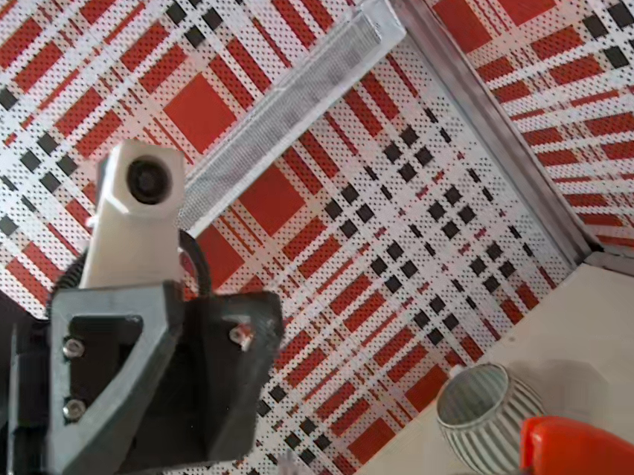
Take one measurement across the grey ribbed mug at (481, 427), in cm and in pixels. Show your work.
Actual size ≈ 10.0 cm
Edges: (466, 464), (506, 368)
Size in pixels = √((506 − 466)² + (464 − 368)²) = 104 px
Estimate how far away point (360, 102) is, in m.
0.682
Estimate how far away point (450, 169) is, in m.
0.710
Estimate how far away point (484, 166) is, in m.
0.713
